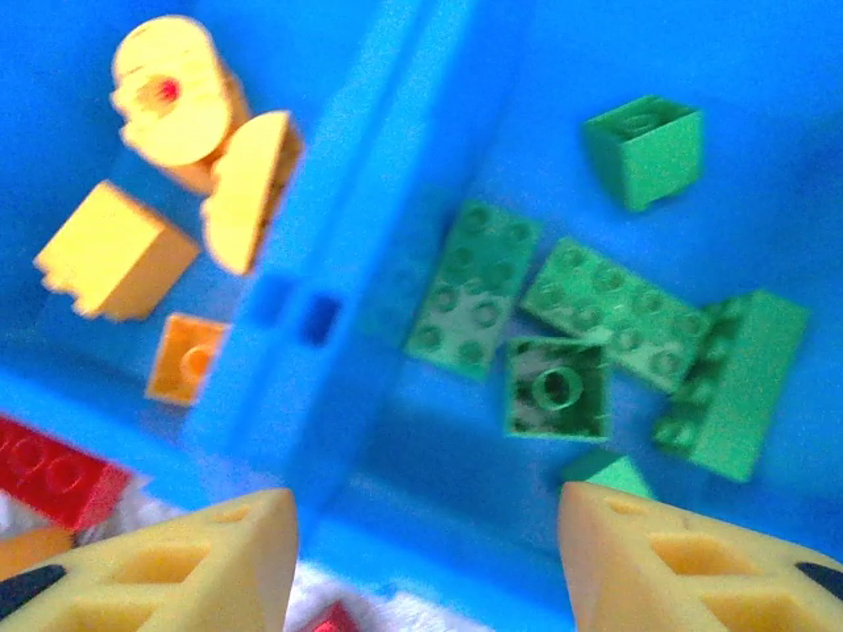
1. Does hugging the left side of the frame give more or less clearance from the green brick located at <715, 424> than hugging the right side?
more
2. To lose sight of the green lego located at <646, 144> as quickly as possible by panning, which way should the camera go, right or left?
left
